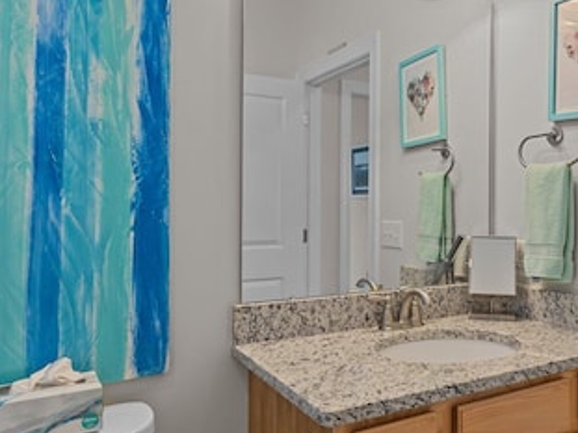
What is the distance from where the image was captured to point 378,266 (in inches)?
69.5

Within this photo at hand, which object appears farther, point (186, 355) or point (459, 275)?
point (459, 275)

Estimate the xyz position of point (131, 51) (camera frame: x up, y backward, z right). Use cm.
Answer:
(38, -142, -35)

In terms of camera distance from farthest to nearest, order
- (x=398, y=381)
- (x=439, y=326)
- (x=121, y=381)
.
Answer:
(x=439, y=326) > (x=121, y=381) > (x=398, y=381)

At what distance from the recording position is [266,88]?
5.10 ft

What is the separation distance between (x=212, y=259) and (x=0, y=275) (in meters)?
0.44

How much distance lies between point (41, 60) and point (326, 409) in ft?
3.08

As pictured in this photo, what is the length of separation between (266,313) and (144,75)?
654mm

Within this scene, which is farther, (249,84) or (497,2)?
(497,2)

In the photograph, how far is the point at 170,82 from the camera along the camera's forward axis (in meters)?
1.46

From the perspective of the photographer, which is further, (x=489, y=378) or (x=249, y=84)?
(x=249, y=84)

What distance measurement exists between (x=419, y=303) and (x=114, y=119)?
3.11 feet

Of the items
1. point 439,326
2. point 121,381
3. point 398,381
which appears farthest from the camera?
point 439,326

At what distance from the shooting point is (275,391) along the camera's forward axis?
4.40ft

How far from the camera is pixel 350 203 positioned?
5.68 ft

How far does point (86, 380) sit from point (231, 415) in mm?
400

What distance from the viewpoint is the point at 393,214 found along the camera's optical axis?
5.96 ft

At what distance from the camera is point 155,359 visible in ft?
4.75

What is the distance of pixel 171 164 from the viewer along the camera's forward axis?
1468 mm

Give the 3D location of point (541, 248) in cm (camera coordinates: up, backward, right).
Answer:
(-9, -162, 74)

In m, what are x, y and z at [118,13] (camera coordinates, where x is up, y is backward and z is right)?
(0.46, -1.40, -0.38)

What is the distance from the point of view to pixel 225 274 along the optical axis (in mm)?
1530

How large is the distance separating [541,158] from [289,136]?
2.60 feet
